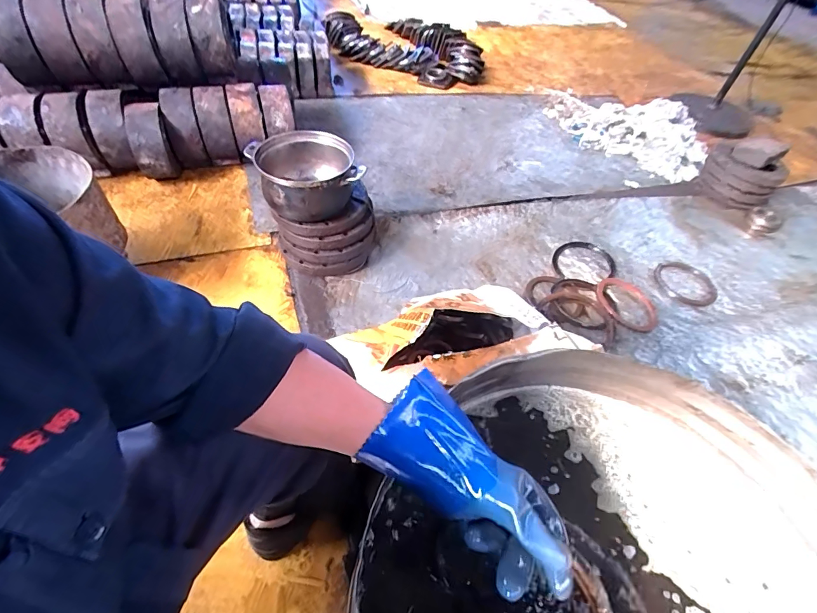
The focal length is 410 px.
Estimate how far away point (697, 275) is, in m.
1.148
